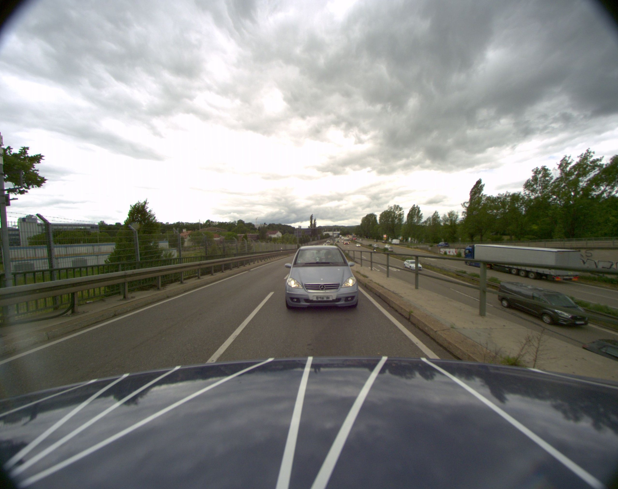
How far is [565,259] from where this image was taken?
81.5ft

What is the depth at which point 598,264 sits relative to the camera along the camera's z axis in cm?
2640

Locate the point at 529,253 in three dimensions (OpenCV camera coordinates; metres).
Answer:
(29.34, 1.21, 29.20)

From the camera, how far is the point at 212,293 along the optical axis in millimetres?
8075

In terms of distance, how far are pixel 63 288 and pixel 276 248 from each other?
1174 inches

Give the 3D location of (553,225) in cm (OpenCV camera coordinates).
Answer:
(5474, -420, 4908)

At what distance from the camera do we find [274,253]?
27640 millimetres

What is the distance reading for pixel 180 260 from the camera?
1034 centimetres

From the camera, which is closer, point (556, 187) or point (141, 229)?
point (141, 229)

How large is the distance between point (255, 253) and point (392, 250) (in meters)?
56.8

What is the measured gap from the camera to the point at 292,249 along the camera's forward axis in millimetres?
50406

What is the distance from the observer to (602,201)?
37490 mm

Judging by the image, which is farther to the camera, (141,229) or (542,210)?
(542,210)

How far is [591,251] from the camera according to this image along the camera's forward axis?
89.1 feet

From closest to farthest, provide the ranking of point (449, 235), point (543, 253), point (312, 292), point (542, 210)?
1. point (312, 292)
2. point (543, 253)
3. point (542, 210)
4. point (449, 235)

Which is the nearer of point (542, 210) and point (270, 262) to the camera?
point (270, 262)

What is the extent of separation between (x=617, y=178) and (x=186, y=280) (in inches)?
2703

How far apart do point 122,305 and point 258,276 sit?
6987mm

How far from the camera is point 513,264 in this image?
31.5 metres

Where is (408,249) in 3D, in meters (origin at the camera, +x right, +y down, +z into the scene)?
(35.27, 1.69, 77.89)

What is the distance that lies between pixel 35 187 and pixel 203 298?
5.38 metres

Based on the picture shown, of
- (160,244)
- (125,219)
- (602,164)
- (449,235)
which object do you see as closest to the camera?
(160,244)

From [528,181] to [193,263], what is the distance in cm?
6400
